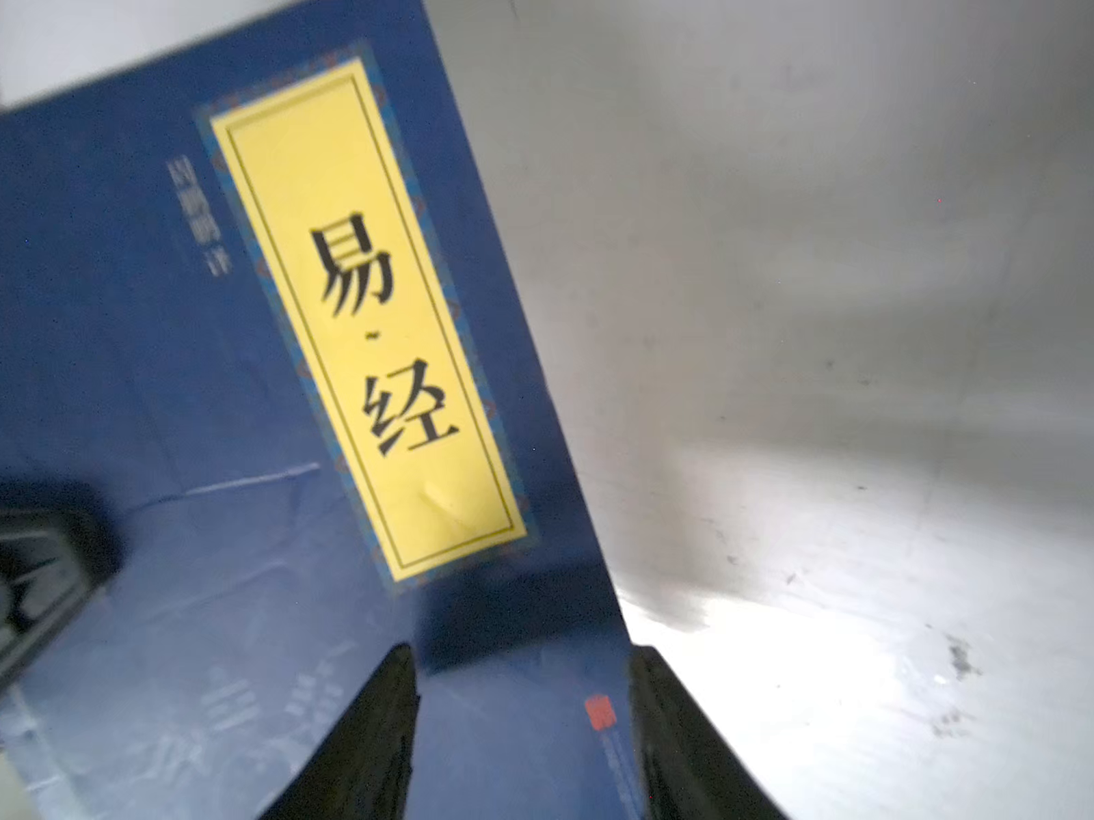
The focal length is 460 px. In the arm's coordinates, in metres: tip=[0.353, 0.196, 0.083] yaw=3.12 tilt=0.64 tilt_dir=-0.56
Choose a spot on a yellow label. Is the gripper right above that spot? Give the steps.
Yellow label: at (304, 143)
Spot straight below the gripper: (532, 650)
Error right in the picture ≈ -0.036 m
Error up in the picture ≈ 0.096 m
Picture right, in the arm's axes = (cos(yaw), sin(yaw)) = (cos(3.12), sin(3.12)) = (-1.000, 0.022)
Picture up, in the arm's axes = (-sin(yaw), cos(yaw)) = (-0.022, -1.000)
Move = error right * picture right + error up * picture up = -0.036 * (-1.000, 0.022) + 0.096 * (-0.022, -1.000) = (0.034, -0.097) m
Target = tip + move = (0.353, 0.196) + (0.034, -0.097) = (0.387, 0.099) m
Distance to move = sqrt(0.034^2 + (-0.097)^2) = 0.103 m
Lined up (within 0.02 m)? 0.103 >= 0.02, so no
